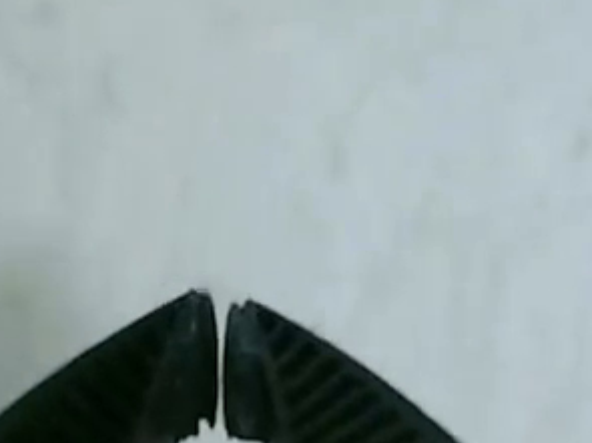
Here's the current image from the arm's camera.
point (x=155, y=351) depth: 126 mm
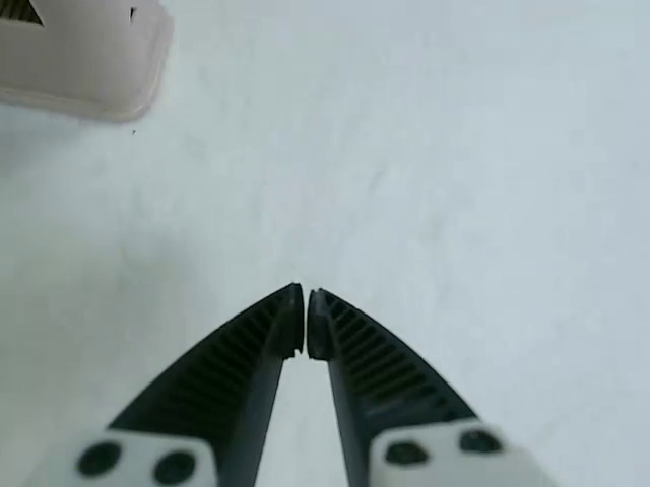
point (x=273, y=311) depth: 128 mm
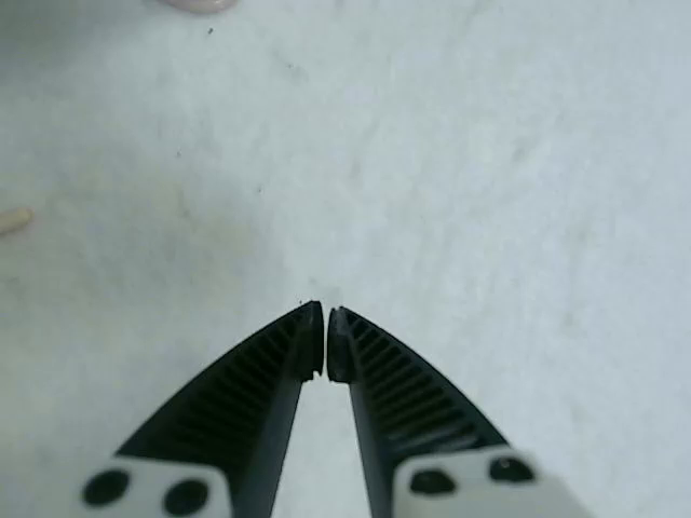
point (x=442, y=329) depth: 186 mm
